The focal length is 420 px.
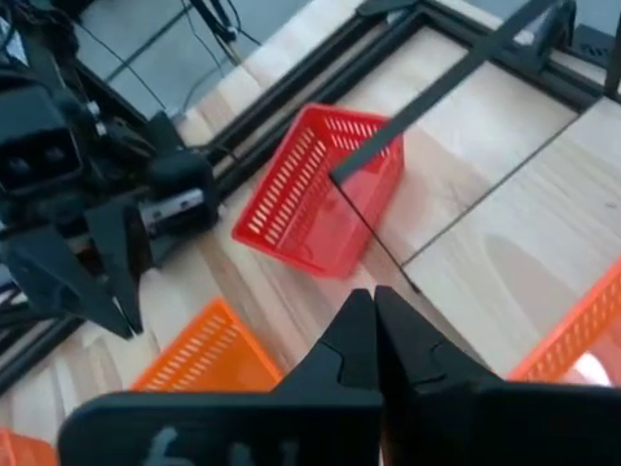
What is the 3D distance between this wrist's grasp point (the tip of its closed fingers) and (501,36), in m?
0.162

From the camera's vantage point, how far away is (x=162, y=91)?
205.7cm

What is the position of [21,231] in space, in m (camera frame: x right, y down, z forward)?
(-0.159, -0.001, 0.236)

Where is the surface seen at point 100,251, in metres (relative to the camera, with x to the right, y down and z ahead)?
(-0.118, 0.010, 0.239)

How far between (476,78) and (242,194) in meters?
0.275

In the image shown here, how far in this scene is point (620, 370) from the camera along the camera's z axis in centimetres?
23.2

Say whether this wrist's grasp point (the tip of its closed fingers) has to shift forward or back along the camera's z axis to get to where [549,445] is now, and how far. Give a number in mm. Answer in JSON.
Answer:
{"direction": "back", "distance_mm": 74}

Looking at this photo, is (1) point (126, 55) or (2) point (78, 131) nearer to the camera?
(2) point (78, 131)

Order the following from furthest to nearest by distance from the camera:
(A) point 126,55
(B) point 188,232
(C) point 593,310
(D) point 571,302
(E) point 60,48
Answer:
(A) point 126,55
(E) point 60,48
(B) point 188,232
(D) point 571,302
(C) point 593,310

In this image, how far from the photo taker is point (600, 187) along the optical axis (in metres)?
0.275

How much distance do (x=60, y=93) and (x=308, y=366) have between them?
250mm

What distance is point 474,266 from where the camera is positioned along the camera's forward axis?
291 mm

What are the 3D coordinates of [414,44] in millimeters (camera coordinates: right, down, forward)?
(116, -210, 462)

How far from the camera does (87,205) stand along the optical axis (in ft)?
0.833

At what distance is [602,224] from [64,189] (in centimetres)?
33.7

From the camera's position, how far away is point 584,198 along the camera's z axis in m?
0.277

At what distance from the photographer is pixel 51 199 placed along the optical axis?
24.7 cm

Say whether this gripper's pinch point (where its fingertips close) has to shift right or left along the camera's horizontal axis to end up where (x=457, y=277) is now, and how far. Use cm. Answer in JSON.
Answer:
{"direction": "right", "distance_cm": 8.9}

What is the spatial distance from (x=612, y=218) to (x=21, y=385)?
2.059 ft

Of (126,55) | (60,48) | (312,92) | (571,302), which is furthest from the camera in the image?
(126,55)

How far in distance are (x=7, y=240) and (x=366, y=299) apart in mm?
220

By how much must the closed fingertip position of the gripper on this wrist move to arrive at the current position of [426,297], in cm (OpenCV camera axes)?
(6.9, 2.8, 19.3)

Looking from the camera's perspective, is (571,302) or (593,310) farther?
(571,302)

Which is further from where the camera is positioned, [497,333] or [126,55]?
[126,55]

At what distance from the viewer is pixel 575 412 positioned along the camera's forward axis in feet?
0.110

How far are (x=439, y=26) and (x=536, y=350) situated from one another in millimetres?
377

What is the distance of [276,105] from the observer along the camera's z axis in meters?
0.508
